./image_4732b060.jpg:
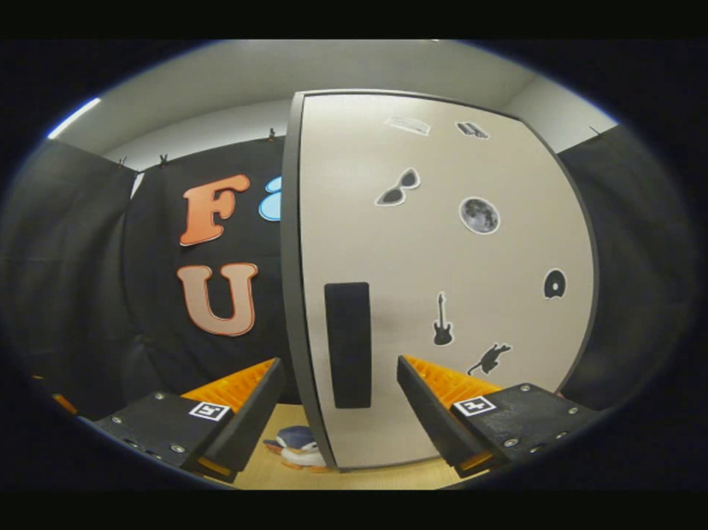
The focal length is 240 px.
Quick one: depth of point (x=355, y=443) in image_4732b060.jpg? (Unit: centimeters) 20.0 cm
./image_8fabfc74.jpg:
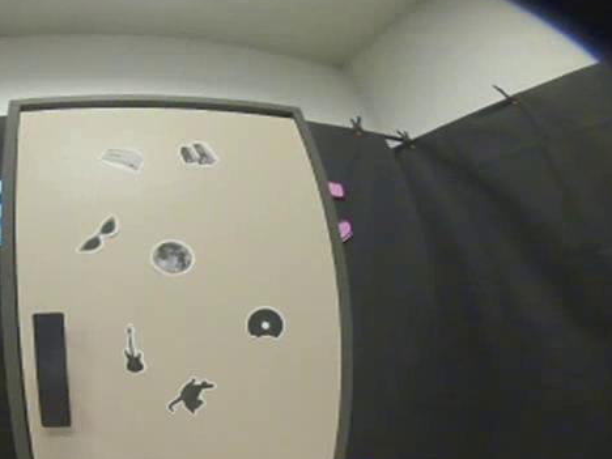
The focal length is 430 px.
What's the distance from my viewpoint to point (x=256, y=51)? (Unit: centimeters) 228.6 cm
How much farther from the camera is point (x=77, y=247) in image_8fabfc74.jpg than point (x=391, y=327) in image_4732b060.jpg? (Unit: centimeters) 20.4 cm
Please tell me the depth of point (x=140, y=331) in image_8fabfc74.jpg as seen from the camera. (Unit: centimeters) 40.9 cm
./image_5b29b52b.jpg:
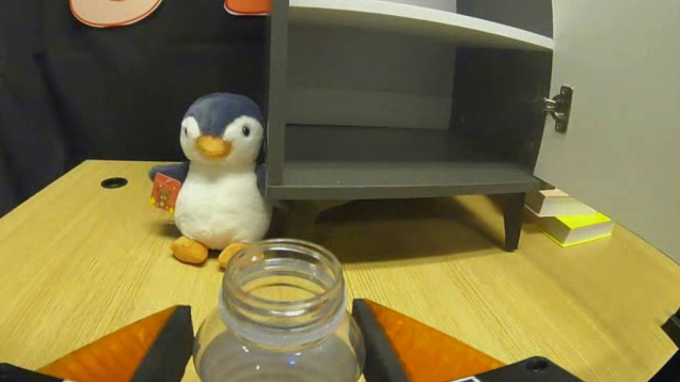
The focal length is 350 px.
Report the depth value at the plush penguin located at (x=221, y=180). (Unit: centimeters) 38.1 cm
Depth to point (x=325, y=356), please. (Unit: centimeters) 10.9 cm
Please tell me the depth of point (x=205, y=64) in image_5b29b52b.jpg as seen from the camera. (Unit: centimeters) 66.3 cm
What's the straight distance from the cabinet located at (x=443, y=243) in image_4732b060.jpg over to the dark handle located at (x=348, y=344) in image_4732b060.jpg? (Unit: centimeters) 14.0 cm
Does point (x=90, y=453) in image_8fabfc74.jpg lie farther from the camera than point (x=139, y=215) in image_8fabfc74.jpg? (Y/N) N
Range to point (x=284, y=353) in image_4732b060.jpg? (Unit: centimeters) 76.6 cm
